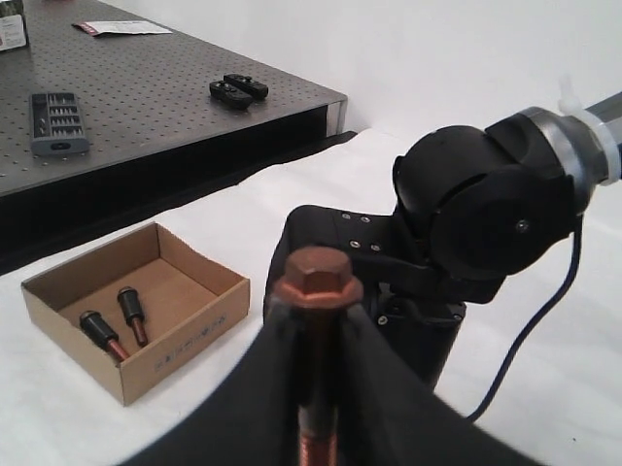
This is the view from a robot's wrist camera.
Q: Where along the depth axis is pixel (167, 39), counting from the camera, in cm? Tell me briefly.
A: Roughly 121.4cm from the viewpoint.
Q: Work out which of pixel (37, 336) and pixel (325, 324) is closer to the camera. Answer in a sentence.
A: Pixel (325, 324) is nearer.
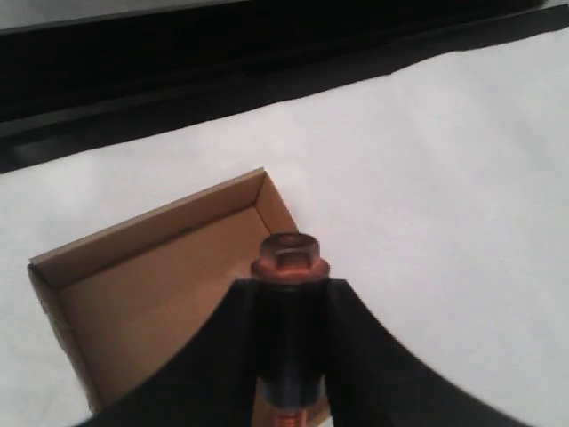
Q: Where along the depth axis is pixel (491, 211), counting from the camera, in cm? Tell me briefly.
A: Roughly 40.0cm from the viewpoint.
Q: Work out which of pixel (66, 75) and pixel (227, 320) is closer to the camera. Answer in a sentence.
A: Pixel (227, 320) is nearer.
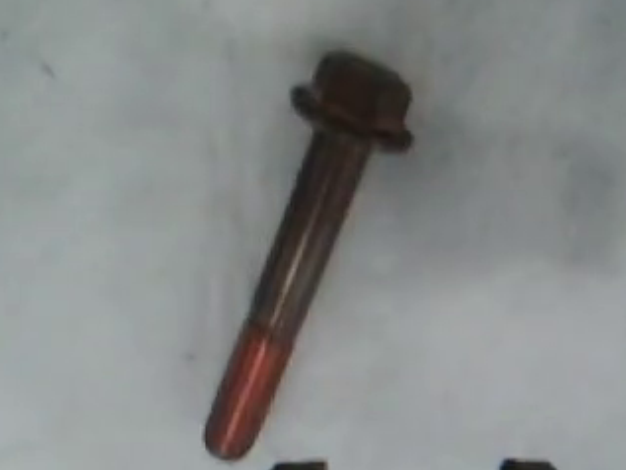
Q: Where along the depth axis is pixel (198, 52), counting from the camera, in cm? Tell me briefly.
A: Roughly 16.4cm from the viewpoint.
